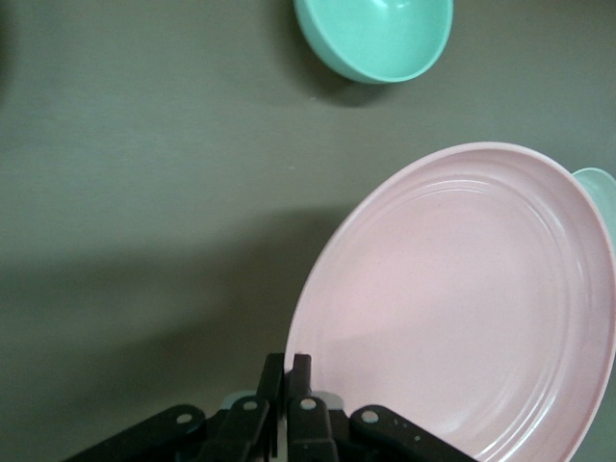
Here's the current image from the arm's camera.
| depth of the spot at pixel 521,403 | 0.200 meters. |
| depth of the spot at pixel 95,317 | 0.260 meters. |
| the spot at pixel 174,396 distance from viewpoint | 0.287 meters. |
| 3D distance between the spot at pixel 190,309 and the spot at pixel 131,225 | 0.076 meters. |
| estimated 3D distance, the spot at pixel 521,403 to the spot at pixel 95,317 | 0.274 meters. |
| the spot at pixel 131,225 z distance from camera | 0.265 meters. |
